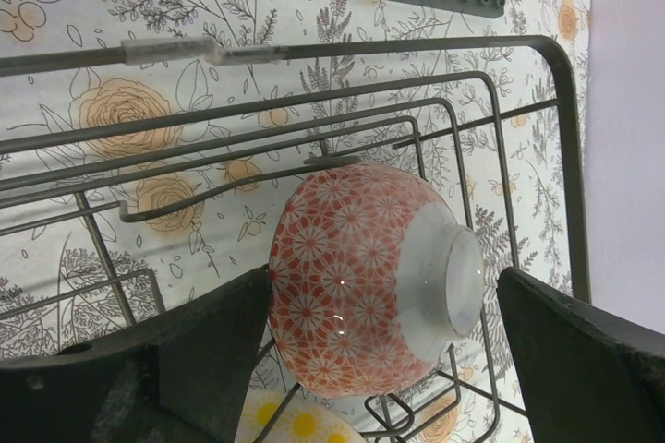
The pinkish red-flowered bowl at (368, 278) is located 0.7 centimeters from the end effector's fingertips.
